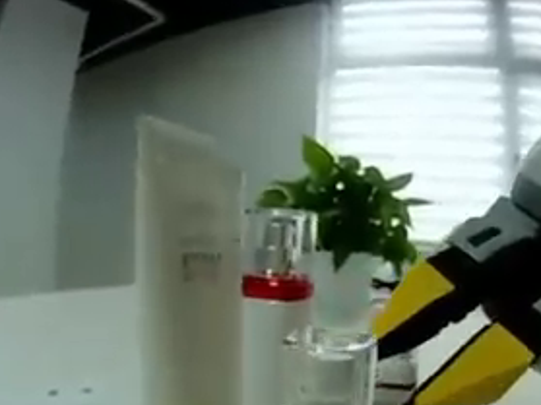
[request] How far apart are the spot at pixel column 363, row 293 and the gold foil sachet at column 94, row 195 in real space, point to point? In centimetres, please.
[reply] Can't see any gold foil sachet
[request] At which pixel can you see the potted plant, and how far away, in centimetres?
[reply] column 351, row 204, 88 centimetres
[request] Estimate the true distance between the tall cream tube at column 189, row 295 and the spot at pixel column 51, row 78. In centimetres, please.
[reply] 298
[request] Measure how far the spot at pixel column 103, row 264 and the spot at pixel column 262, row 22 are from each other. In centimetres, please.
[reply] 235
